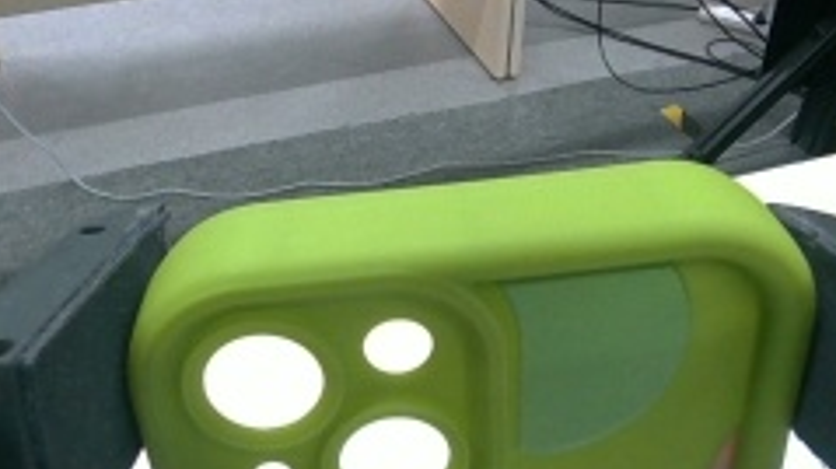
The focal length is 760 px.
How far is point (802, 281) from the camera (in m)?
0.083
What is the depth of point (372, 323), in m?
0.083
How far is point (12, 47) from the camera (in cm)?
204.1
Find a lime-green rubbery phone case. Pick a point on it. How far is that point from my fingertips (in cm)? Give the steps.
Where the fingertips would meet: at (461, 244), depth ≈ 11.4 cm
Lime-green rubbery phone case: at (466, 372), depth ≈ 8.5 cm
Ahead = object depth - fingertip depth = 8.5 - 11.4 = -2.9 cm
Right of the fingertips ≈ -0.2 cm
Down from the fingertips ≈ 1.2 cm
Straight-line distance = √(ahead² + right² + down²) = √((-2.9)² + (-0.2)² + 1.2²) = 3.1 cm
